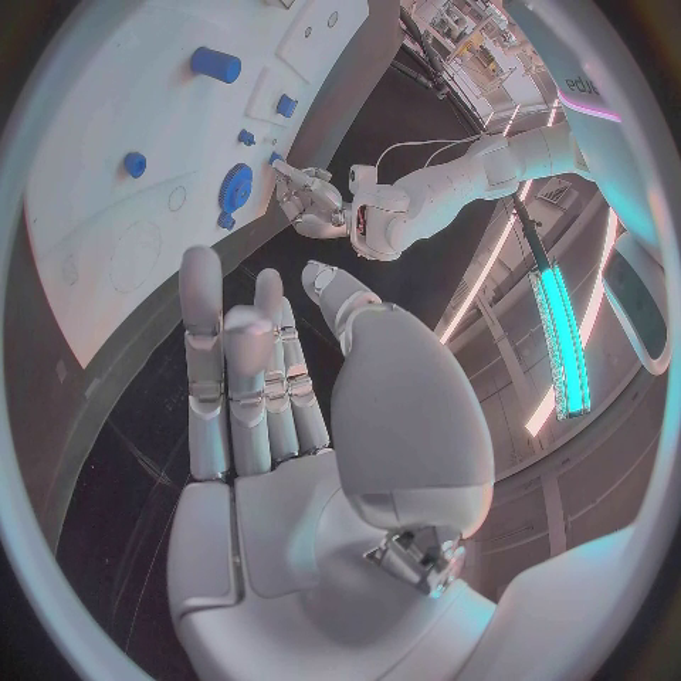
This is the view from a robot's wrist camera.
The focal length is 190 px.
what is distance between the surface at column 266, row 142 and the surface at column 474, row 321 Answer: It comes to 3.06 m.
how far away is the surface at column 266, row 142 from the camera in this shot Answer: Its depth is about 0.22 m.
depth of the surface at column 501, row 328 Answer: Looks like 1.77 m.
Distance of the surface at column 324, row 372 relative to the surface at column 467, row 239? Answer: It's about 0.92 m.
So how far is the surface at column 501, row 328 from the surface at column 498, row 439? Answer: About 1.02 m.
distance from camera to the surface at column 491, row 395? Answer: Close to 1.89 m.
